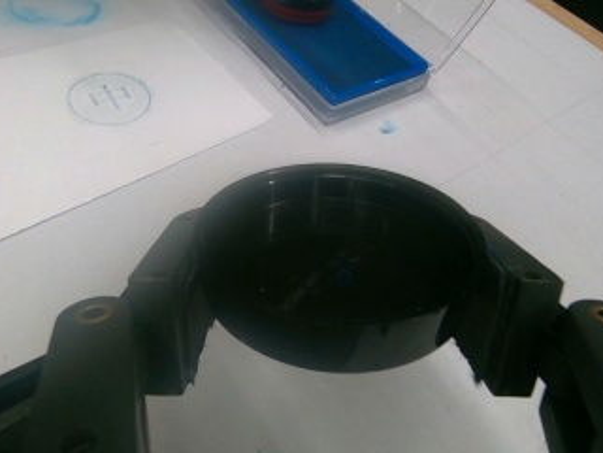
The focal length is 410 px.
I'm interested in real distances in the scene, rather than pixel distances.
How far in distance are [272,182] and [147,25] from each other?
0.611ft

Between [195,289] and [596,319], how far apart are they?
0.072 meters

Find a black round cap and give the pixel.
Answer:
(334,268)

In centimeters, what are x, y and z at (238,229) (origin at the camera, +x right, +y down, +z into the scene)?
(-1.8, 0.1, 11.3)

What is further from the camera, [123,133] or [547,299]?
[123,133]

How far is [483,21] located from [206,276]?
36.7 cm

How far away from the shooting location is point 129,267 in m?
0.156

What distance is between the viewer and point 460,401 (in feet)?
0.512

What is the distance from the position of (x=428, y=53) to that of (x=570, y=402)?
0.282 meters

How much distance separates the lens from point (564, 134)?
0.909 ft

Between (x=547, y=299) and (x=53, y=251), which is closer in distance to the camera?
(x=547, y=299)

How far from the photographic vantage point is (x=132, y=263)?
158 mm

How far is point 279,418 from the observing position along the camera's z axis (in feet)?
0.455

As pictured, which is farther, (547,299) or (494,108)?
(494,108)

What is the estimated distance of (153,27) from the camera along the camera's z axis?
0.245m

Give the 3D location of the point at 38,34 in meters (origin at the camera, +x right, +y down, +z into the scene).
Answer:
(-0.145, -0.105, 0.219)

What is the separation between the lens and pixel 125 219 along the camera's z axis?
16.8 centimetres

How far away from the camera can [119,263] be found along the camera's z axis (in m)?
0.157
